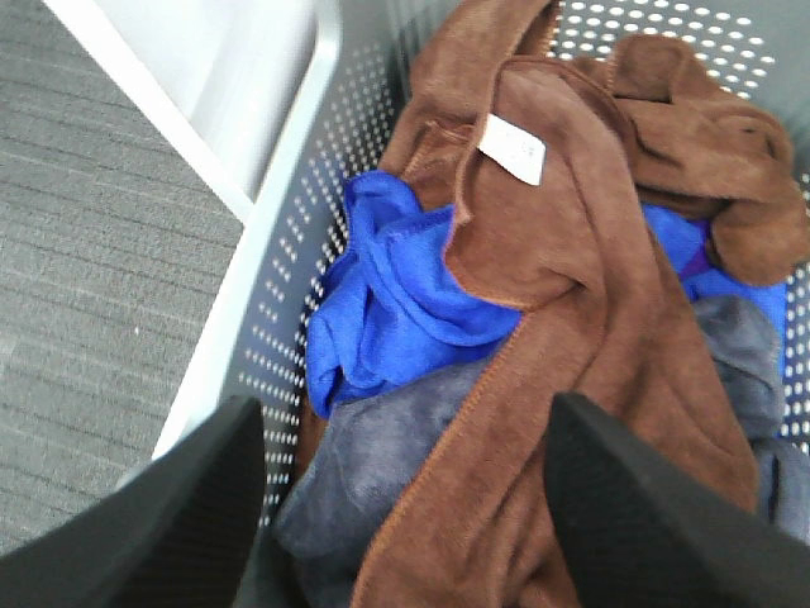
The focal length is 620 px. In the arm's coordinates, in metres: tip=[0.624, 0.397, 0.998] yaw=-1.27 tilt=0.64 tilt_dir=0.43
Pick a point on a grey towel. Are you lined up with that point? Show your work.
Grey towel: at (368, 475)
Where the gripper would land, going straight down: (429, 446)
Gap right in the image ≈ -0.028 m
Gap up in the image ≈ -0.013 m
Image right, in the arm's axes = (cos(yaw), sin(yaw)) = (cos(-1.27), sin(-1.27)) = (0.296, -0.955)
Image up, in the arm's axes = (-sin(yaw), cos(yaw)) = (0.955, 0.296)
Move = gap right * image right + gap up * image up = -0.028 * (0.296, -0.955) + (-0.013) * (0.955, 0.296) = (-0.021, 0.023) m
New position = tip + move = (0.624, 0.397) + (-0.021, 0.023) = (0.603, 0.420) m
Distance to move = sqrt((-0.021)^2 + 0.023^2) = 0.031 m
Lined up (within 0.02 m)? 0.031 >= 0.02, so no
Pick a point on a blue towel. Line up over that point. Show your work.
Blue towel: at (394, 298)
Where the gripper would land, going straight down: (429, 446)
Gap right in the image ≈ -0.018 m
Gap up in the image ≈ 0.073 m
Image right, in the arm's axes = (cos(yaw), sin(yaw)) = (cos(-1.27), sin(-1.27)) = (0.296, -0.955)
Image up, in the arm's axes = (-sin(yaw), cos(yaw)) = (0.955, 0.296)
Move = gap right * image right + gap up * image up = -0.018 * (0.296, -0.955) + 0.073 * (0.955, 0.296) = (0.064, 0.039) m
New position = tip + move = (0.624, 0.397) + (0.064, 0.039) = (0.688, 0.436) m
Distance to move = sqrt(0.064^2 + 0.039^2) = 0.075 m
Lined up already (within 0.02 m)? 0.075 >= 0.02, so no
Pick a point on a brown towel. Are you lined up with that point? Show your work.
Brown towel: at (570, 280)
Where the gripper would land, going straight down: (429, 446)
Gap right in the image ≈ 0.064 m
Gap up in the image ≈ 0.072 m
Image right, in the arm's axes = (cos(yaw), sin(yaw)) = (cos(-1.27), sin(-1.27)) = (0.296, -0.955)
Image up, in the arm's axes = (-sin(yaw), cos(yaw)) = (0.955, 0.296)
Move = gap right * image right + gap up * image up = 0.064 * (0.296, -0.955) + 0.072 * (0.955, 0.296) = (0.088, -0.040) m
New position = tip + move = (0.624, 0.397) + (0.088, -0.040) = (0.712, 0.357) m
Distance to move = sqrt(0.088^2 + (-0.040)^2) = 0.097 m
Lined up (within 0.02 m)? 0.097 >= 0.02, so no
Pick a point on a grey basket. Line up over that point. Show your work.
Grey basket: at (323, 190)
Where the gripper would land, going straight down: (429, 446)
Gap right in the image ≈ -0.054 m
Gap up in the image ≈ 0.124 m
Image right, in the arm's axes = (cos(yaw), sin(yaw)) = (cos(-1.27), sin(-1.27)) = (0.296, -0.955)
Image up, in the arm's axes = (-sin(yaw), cos(yaw)) = (0.955, 0.296)
Move = gap right * image right + gap up * image up = -0.054 * (0.296, -0.955) + 0.124 * (0.955, 0.296) = (0.102, 0.088) m
New position = tip + move = (0.624, 0.397) + (0.102, 0.088) = (0.726, 0.485) m
Distance to move = sqrt(0.102^2 + 0.088^2) = 0.135 m
Lined up already (within 0.02 m)? 0.135 >= 0.02, so no
